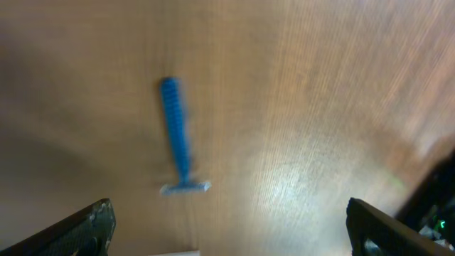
I'm curious how wide the blue ridged handle is. Tell me briefly.
Answer: In reality, the blue ridged handle is 0.014 metres wide.
please estimate depth for the blue ridged handle
Tell me briefly.
Answer: In camera coordinates, the blue ridged handle has a depth of 0.178 metres.
